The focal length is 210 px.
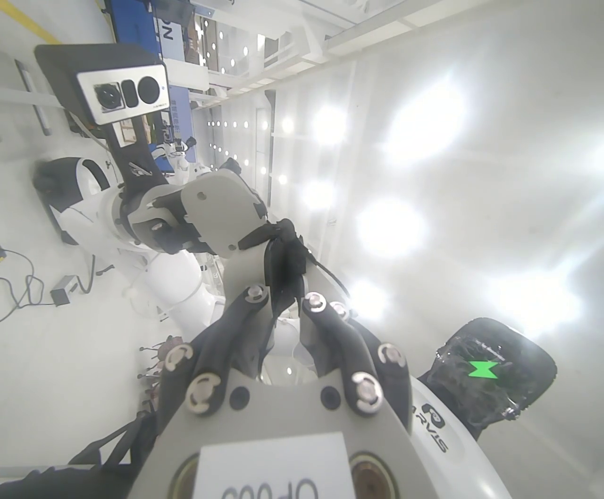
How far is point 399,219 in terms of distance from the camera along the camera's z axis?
4637mm

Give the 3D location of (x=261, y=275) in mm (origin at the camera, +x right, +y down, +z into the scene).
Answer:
(-14, 13, 101)

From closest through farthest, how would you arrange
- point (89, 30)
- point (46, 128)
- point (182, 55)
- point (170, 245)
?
point (170, 245) → point (46, 128) → point (89, 30) → point (182, 55)

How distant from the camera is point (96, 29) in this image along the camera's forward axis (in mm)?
3468

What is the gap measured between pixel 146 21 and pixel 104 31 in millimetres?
873

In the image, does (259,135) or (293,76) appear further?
(259,135)

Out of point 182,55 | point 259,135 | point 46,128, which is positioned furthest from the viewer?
point 259,135

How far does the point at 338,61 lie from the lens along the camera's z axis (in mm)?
5117

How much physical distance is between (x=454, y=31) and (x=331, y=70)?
252.3 cm

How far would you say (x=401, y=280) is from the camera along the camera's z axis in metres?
4.829

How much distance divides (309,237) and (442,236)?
3.421 m

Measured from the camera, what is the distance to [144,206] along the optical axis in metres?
0.170

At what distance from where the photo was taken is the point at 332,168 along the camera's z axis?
5.665 m

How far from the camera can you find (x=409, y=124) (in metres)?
4.272

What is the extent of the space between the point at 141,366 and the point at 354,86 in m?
7.051

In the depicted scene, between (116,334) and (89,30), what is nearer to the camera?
(116,334)

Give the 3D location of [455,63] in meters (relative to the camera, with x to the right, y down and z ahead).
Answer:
(2.861, -3.202, 3.657)

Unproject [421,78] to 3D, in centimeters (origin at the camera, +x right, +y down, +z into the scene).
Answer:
(252.4, -326.9, 406.7)

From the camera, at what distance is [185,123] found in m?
5.789

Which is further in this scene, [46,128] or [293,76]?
[293,76]

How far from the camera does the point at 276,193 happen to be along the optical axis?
23.788ft

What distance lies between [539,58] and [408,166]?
1997mm

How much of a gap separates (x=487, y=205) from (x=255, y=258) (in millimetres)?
4800
